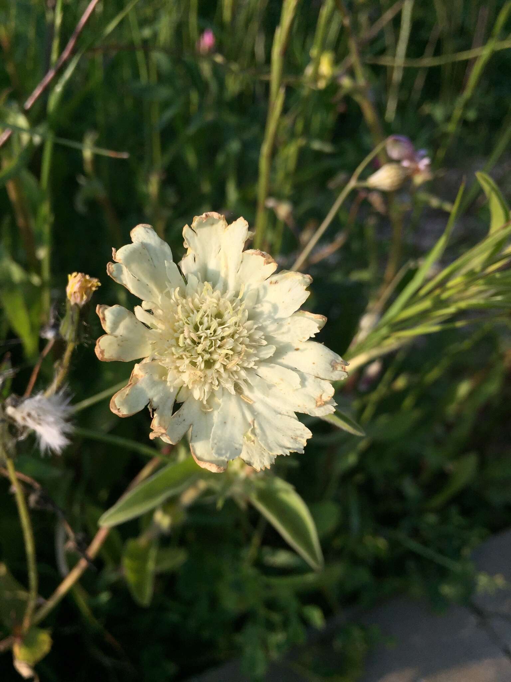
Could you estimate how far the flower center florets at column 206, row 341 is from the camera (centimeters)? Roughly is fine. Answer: 13 centimeters
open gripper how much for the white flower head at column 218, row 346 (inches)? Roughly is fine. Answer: 2 inches
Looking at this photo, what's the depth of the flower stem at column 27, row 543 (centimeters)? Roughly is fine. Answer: 14 centimeters
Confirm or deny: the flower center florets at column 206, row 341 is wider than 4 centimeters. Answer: No
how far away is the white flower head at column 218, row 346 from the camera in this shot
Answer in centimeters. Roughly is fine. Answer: 14 centimeters
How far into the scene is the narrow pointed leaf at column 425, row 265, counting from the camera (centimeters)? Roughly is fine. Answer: 15 centimeters
